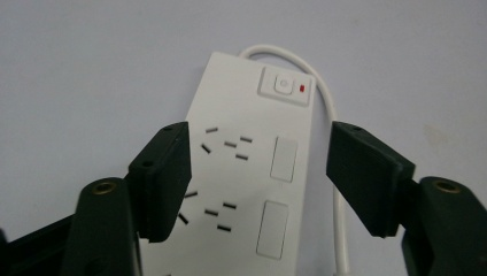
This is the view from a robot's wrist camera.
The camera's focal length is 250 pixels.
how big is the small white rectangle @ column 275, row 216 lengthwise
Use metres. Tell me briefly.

Around 0.029 metres long.

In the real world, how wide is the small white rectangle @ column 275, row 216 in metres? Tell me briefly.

It's about 0.013 metres across.

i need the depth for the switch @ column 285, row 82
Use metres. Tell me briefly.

Looks like 0.185 metres.

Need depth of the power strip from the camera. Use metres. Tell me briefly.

Approximately 0.135 metres.

